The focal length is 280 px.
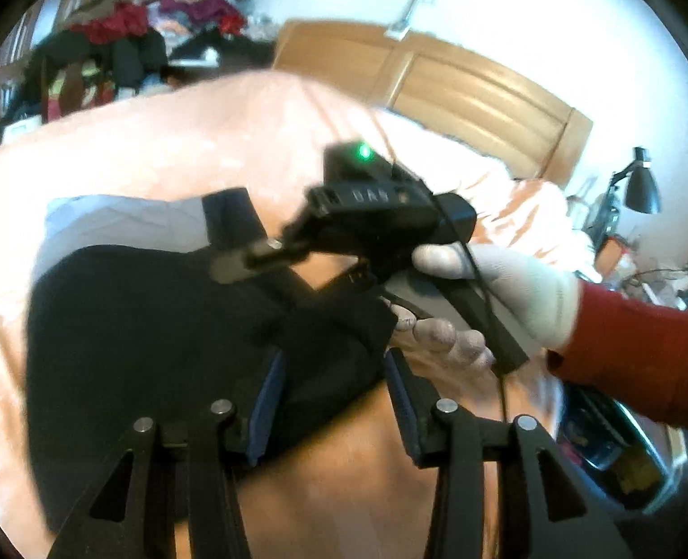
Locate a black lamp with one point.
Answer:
(641, 182)

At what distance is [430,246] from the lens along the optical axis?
15.4 centimetres

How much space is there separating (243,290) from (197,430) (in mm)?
157

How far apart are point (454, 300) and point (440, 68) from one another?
99.9 cm

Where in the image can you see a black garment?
(160, 334)

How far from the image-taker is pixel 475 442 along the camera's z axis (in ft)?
0.196

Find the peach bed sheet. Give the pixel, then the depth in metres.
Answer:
(183, 133), 0.484 metres

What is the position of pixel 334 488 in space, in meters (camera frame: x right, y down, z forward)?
(-0.005, 0.136, 0.142)

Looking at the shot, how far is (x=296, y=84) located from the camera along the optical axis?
76.2 cm

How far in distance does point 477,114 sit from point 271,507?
1.048 meters

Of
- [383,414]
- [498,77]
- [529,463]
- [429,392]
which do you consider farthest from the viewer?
[498,77]

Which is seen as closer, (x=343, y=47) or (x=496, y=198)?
(x=496, y=198)

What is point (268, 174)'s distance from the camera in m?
0.442

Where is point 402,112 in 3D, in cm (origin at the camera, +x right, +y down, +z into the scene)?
(21.6, -61.0, 86.3)

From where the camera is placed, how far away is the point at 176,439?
0.063 m

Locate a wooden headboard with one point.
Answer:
[475, 96]

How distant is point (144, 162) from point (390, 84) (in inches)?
35.07

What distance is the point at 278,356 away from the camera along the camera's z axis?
10.7 centimetres

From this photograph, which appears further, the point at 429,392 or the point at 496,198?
the point at 496,198

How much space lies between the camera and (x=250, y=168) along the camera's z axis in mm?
439

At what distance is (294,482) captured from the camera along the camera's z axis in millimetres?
138
